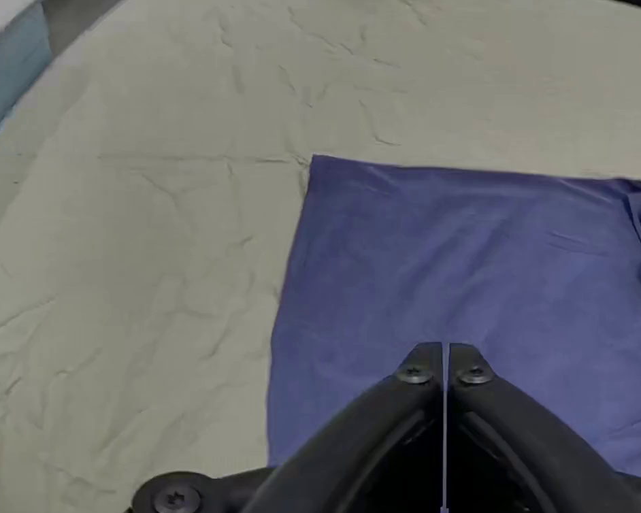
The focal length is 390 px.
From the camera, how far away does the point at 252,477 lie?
7.2 centimetres

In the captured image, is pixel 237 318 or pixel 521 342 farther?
pixel 237 318

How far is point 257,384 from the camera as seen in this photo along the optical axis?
0.296 meters

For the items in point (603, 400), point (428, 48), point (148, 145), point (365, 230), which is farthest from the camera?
point (428, 48)

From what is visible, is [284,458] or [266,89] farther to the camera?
[266,89]

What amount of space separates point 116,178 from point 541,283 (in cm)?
46.5

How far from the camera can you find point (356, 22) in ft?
1.935

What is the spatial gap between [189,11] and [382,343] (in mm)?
743

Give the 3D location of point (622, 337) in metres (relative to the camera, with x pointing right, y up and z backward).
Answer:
(0.249, -0.084, -0.260)

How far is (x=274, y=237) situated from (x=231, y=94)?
0.247 meters

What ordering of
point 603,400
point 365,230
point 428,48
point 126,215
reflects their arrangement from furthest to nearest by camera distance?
point 428,48 → point 126,215 → point 365,230 → point 603,400

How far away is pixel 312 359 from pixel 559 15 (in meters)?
0.845

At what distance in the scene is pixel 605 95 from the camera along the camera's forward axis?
439mm

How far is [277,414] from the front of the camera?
28.2 cm

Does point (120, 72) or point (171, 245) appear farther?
point (120, 72)

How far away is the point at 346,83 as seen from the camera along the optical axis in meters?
0.484

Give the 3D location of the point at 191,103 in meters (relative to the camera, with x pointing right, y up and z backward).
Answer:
(-0.184, 0.191, -0.488)

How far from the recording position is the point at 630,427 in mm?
221

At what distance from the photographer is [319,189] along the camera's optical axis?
0.386m

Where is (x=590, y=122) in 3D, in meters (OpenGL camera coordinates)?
(0.359, 0.176, -0.408)

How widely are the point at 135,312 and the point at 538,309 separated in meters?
0.351

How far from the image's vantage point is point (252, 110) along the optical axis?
46.7cm

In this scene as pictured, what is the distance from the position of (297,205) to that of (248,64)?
0.944ft
